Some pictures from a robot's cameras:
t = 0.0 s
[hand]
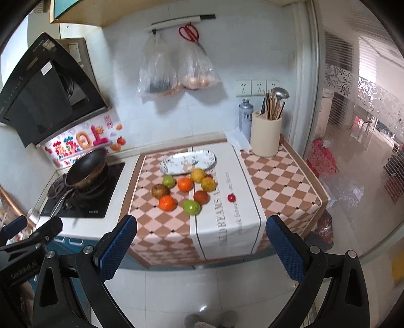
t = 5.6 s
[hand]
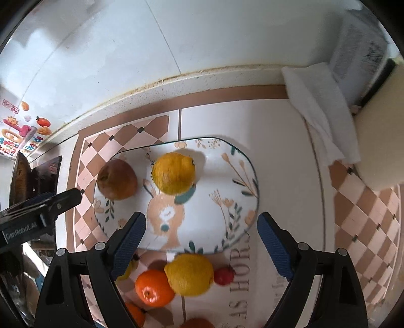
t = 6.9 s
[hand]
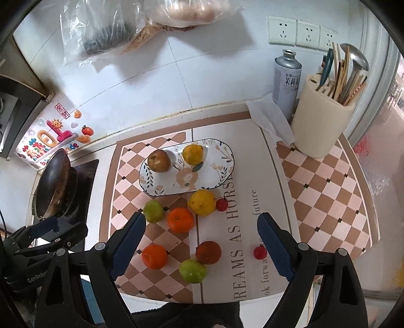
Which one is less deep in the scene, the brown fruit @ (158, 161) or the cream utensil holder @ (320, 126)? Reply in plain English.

In the comparison between the brown fruit @ (158, 161) and the cream utensil holder @ (320, 126), the closer to the camera is the cream utensil holder.

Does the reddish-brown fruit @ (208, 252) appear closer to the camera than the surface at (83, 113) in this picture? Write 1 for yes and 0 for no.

1

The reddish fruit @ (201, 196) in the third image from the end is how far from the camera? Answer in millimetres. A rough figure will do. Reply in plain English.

From the lens, the reddish fruit @ (201, 196) in the third image from the end is about 579 mm away.

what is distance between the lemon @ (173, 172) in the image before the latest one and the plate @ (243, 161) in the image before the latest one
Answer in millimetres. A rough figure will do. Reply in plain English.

Straight-line distance, the lemon @ (173, 172) in the image before the latest one to the plate @ (243, 161) in the image before the latest one: 90 mm.

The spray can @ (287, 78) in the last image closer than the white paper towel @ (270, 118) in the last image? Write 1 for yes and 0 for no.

1

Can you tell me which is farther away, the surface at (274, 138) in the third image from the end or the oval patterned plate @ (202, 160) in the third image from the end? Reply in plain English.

Ranking the surface at (274, 138) in the third image from the end and the oval patterned plate @ (202, 160) in the third image from the end by depth, the farther comes out as the oval patterned plate @ (202, 160) in the third image from the end.

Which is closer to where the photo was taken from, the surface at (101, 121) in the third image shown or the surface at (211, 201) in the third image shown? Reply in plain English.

Of the surface at (101, 121) in the third image shown and the surface at (211, 201) in the third image shown, the camera is closer to the surface at (211, 201) in the third image shown.

